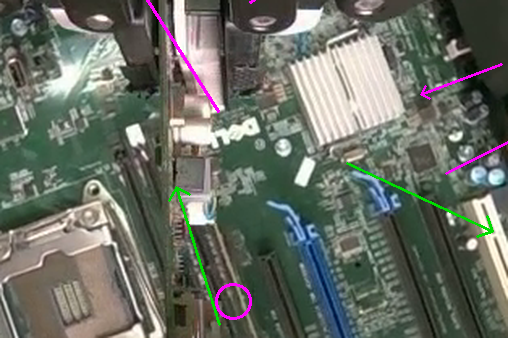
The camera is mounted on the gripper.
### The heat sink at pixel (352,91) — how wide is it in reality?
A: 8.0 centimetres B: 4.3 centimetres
B

